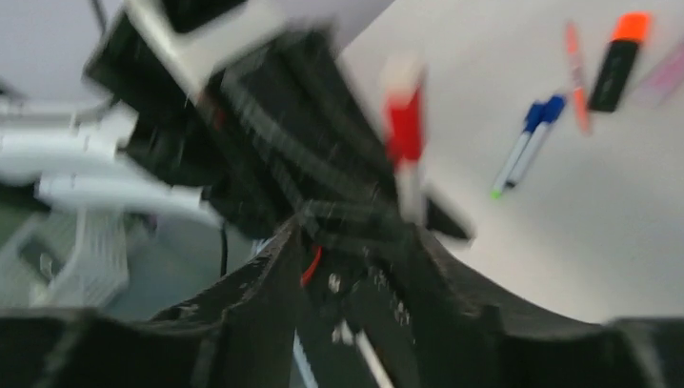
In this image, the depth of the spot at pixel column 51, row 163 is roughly 36.6 centimeters.
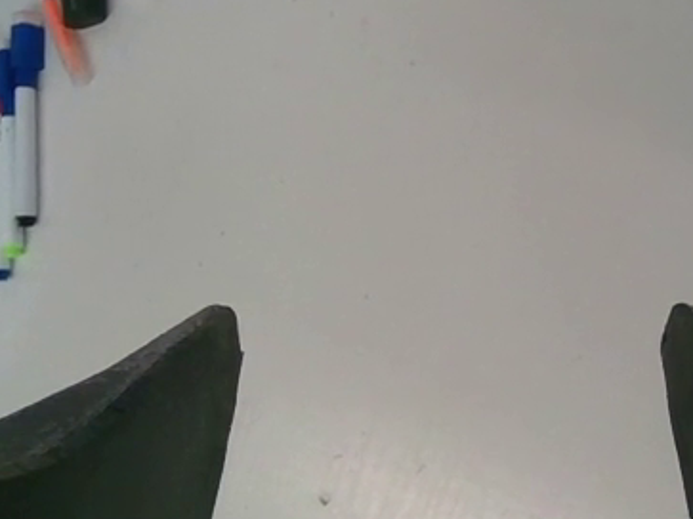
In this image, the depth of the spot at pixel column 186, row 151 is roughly 38.7 centimeters.
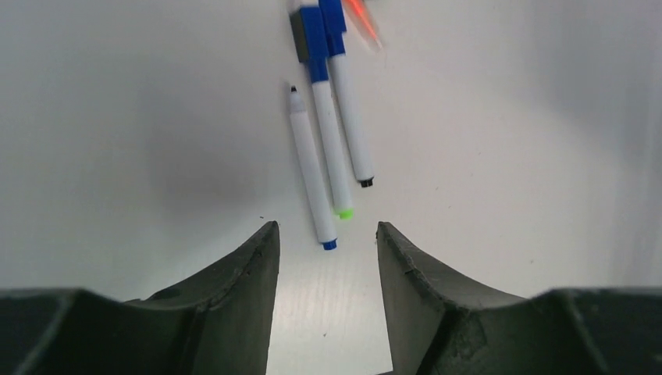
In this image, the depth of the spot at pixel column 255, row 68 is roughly 15.7 centimeters.
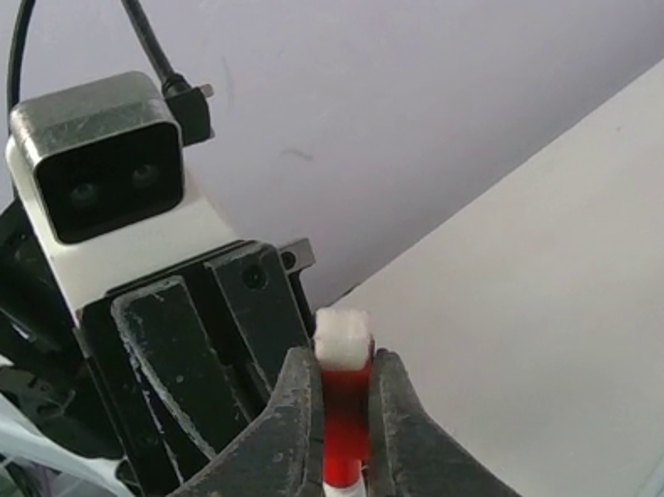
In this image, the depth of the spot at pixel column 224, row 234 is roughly 24.1 centimeters.
